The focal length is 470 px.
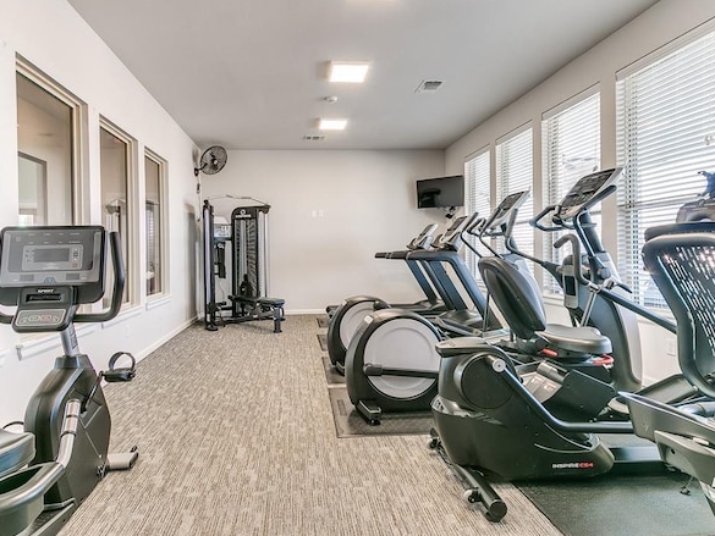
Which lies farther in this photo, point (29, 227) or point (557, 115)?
point (557, 115)

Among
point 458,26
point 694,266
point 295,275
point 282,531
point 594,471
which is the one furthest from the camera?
point 295,275

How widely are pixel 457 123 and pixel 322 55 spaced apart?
10.4 ft

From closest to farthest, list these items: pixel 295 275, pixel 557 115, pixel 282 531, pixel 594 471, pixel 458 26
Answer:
1. pixel 282 531
2. pixel 594 471
3. pixel 458 26
4. pixel 557 115
5. pixel 295 275

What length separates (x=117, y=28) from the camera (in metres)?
3.68

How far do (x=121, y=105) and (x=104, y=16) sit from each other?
989mm

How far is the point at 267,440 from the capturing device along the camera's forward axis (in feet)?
9.05

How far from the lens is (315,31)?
3.83 metres

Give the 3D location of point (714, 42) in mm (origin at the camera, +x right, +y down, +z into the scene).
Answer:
(2323, -1472, 3146)

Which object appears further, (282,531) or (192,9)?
(192,9)

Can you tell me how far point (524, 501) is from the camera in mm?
2050

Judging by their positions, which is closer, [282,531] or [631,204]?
[282,531]

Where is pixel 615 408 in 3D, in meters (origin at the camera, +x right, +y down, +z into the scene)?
(1.43, 0.78, 2.66)

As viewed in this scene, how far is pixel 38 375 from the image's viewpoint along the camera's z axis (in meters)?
2.81

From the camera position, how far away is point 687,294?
48.0 inches

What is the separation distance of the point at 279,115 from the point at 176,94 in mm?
1349

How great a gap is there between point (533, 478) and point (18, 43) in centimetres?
358

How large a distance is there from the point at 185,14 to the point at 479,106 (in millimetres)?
3851

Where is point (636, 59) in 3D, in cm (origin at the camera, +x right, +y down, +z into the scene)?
(219, -164, 379)

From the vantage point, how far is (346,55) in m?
4.34

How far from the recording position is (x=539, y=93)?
5.26 metres

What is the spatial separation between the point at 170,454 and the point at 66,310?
107cm

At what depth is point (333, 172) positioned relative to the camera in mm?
8398
